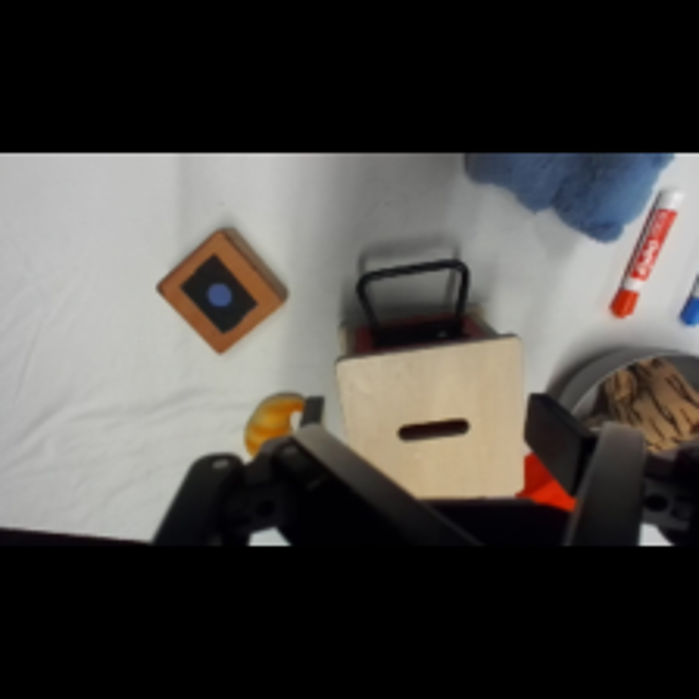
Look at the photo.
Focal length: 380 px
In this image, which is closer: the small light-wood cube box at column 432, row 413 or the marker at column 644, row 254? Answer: small light-wood cube box
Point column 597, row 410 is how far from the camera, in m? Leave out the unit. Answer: 0.435
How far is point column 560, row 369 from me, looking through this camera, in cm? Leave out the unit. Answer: 43.4
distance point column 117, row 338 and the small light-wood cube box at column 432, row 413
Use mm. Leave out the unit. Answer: 353
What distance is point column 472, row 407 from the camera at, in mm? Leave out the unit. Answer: 326
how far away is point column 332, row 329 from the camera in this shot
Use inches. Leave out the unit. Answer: 16.5
